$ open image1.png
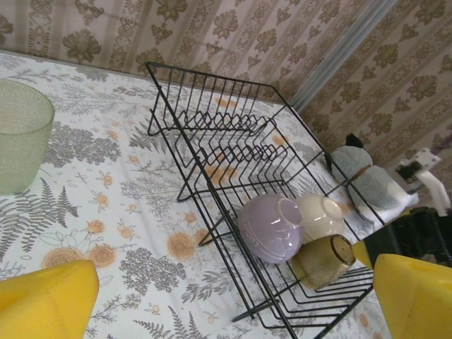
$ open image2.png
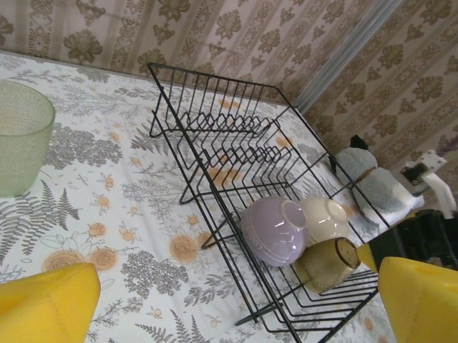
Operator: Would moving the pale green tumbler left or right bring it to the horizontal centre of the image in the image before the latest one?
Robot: right
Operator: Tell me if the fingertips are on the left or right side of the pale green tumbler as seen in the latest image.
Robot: right
